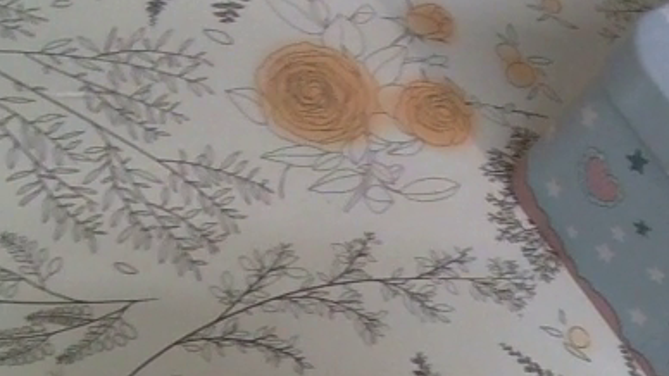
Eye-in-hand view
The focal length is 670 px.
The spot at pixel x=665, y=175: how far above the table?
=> 58 millimetres
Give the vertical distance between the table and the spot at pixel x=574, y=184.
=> 28 millimetres
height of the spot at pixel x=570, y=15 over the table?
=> 0 millimetres
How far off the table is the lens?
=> 182 millimetres
